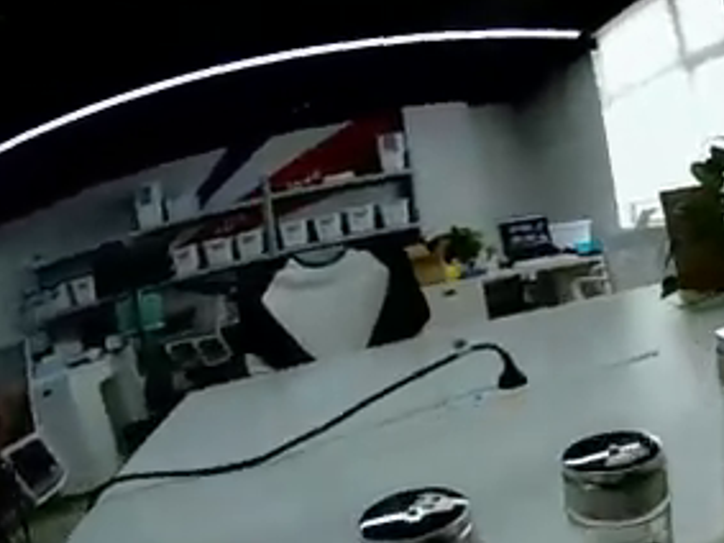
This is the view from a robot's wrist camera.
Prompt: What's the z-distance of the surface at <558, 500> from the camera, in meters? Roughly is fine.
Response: 0.3

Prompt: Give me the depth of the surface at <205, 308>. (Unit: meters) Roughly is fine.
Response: 5.1

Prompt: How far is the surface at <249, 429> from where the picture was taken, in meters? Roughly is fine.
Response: 0.7

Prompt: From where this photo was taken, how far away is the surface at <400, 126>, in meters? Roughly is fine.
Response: 5.3

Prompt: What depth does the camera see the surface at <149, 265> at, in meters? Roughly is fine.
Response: 3.7

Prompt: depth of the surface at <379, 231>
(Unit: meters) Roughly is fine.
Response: 5.2

